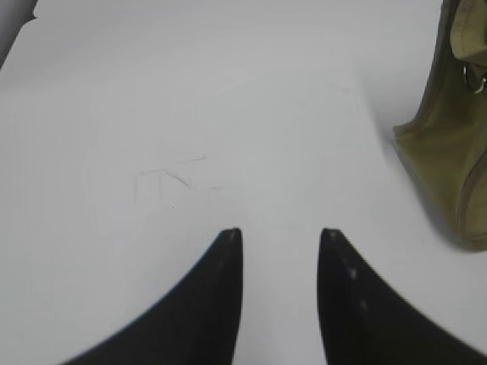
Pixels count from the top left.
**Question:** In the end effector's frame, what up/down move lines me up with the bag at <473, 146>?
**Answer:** 3.5 centimetres down

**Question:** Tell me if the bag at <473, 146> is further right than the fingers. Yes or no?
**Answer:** yes

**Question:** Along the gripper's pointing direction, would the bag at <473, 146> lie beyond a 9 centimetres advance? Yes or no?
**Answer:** yes

